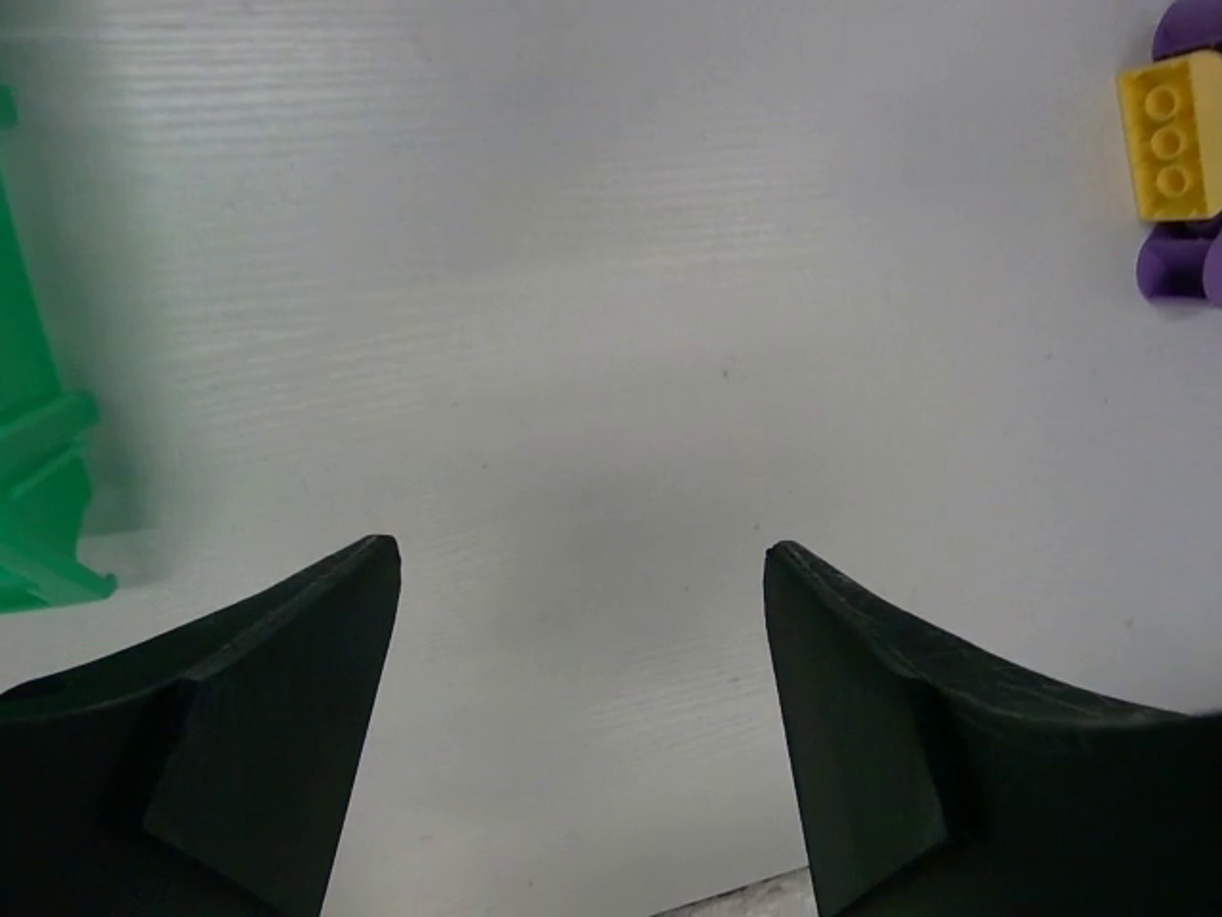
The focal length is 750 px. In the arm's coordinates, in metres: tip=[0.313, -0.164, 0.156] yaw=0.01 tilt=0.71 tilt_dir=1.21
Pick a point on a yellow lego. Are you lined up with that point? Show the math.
Yellow lego: pixel (1173, 96)
Going straight down, the gripper lands at: (482, 434)
Offset right in the image ~ 0.268 m
Offset up in the image ~ 0.127 m
Image right, in the arm's axes = (cos(yaw), sin(yaw)) = (cos(0.01), sin(0.01)) = (1.000, 0.010)
Image up, in the arm's axes = (-sin(yaw), cos(yaw)) = (-0.010, 1.000)
Move = offset right * image right + offset up * image up = 0.268 * (1.000, 0.010) + 0.127 * (-0.010, 1.000) = (0.267, 0.130) m
Goal = tip + move = (0.313, -0.164) + (0.267, 0.130) = (0.580, -0.034) m
Length of the move = sqrt(0.267**2 + 0.130**2) = 0.297 m
Lined up (within 0.02 m)? 0.297 >= 0.02, so no
